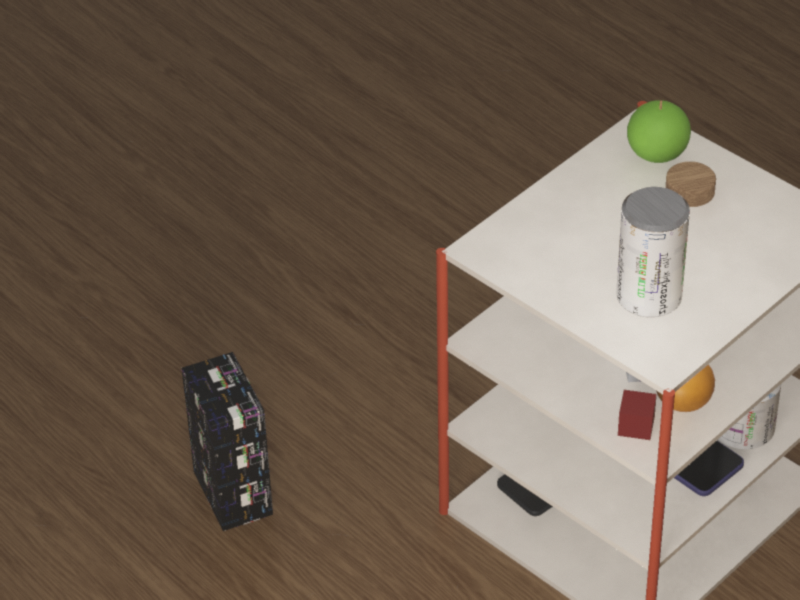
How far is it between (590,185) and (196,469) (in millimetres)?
590

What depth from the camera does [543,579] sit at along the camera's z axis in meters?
2.592

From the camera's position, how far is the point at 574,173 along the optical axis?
247.7 cm

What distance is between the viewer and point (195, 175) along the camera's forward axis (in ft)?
10.198

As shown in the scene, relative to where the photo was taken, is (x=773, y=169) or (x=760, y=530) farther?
(x=773, y=169)

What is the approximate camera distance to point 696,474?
8.219 feet

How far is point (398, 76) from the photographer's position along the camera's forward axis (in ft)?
10.679

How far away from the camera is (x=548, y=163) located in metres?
3.113

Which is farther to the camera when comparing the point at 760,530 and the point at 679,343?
the point at 760,530

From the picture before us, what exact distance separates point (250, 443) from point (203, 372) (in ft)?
0.315

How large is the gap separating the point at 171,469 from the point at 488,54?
2.877 feet

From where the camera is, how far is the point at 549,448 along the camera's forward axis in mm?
2548

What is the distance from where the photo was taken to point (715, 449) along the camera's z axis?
2.531 metres

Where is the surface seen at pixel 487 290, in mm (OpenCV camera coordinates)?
(110, -12, 2936)

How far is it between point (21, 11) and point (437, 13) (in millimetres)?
605

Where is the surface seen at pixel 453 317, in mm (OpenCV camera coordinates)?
(67, 22, 2901)
